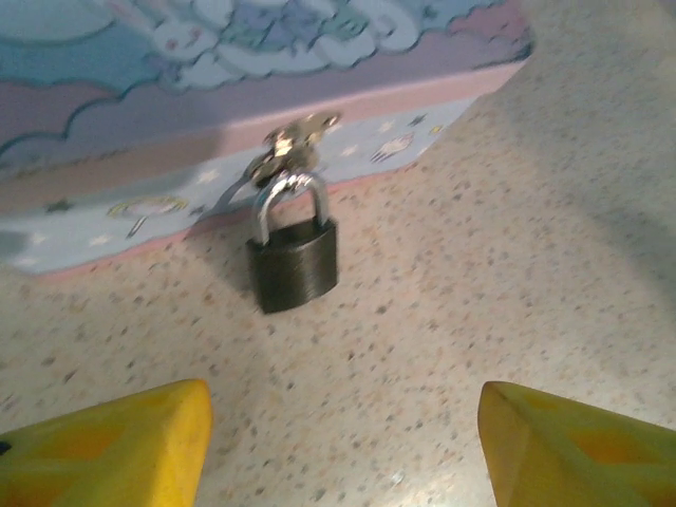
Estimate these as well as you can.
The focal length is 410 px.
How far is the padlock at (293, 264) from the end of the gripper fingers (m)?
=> ~0.055 m
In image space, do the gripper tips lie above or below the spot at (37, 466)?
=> above
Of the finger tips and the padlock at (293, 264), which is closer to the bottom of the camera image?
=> the finger tips
